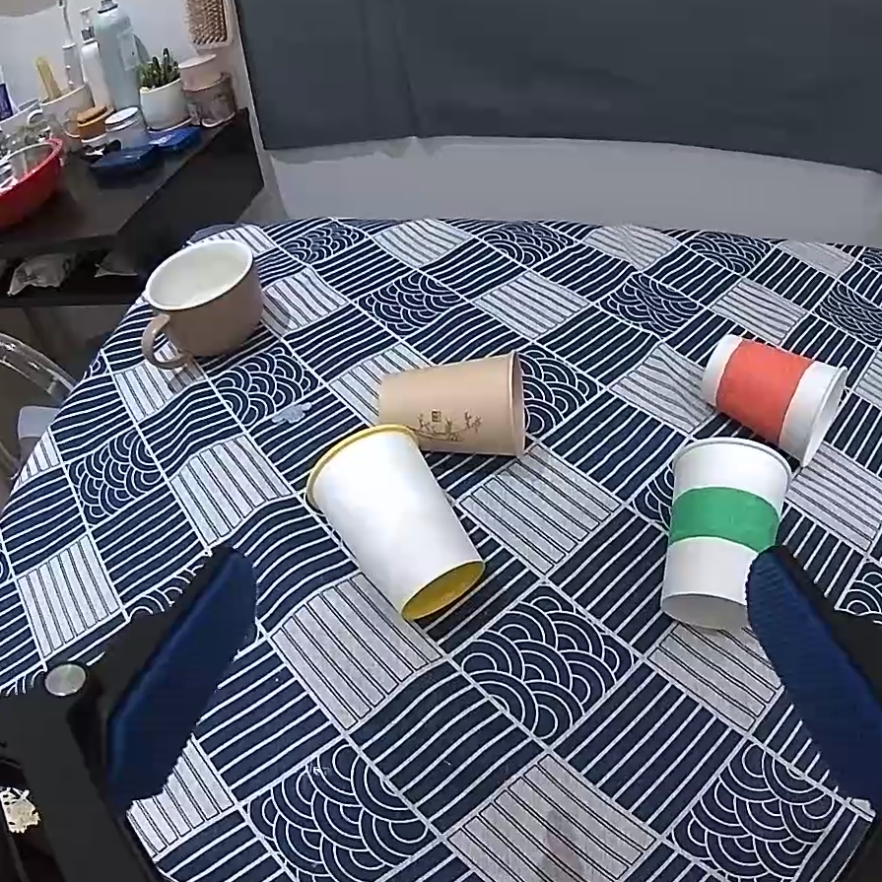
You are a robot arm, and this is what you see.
Would it be false to say the beige mug is to the right of the brown cup at x=455, y=403 from the camera's view? -> Yes.
With a gradient filter shading the upper part of the frame, which of the beige mug or the green-banded cup at x=725, y=529 receives heavier shading? -> The beige mug.
Ignoring the half of the frame that the beige mug is in, which half remains to look at, right or left? -> Right.
A speaker who always confuses left and right asks for 'the left one' of the brown cup at x=455, y=403 and the green-banded cup at x=725, y=529 in this picture. Which do they actually want, the brown cup at x=455, y=403 or the green-banded cup at x=725, y=529? -> The green-banded cup.
Using top-left origin pixel coordinates, which of the green-banded cup at x=725, y=529 or the beige mug has the maximum vertical coordinate? -> The green-banded cup.
